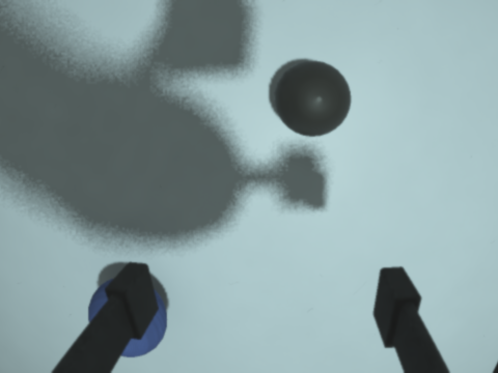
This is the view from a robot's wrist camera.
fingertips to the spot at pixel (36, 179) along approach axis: 8.0 cm.
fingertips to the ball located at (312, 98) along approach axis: 5.6 cm.
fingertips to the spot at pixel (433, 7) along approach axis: 10.0 cm.
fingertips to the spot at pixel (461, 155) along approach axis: 10.5 cm.
